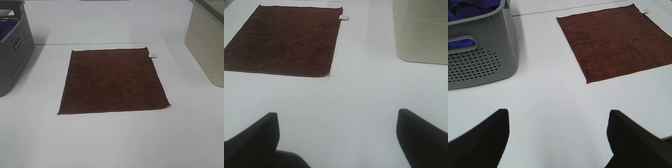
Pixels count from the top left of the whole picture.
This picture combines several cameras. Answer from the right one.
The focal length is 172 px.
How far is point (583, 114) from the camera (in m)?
0.40
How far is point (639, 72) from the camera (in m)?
0.48
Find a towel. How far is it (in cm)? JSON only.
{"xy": [615, 42], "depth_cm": 56.5}
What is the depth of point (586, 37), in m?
0.59
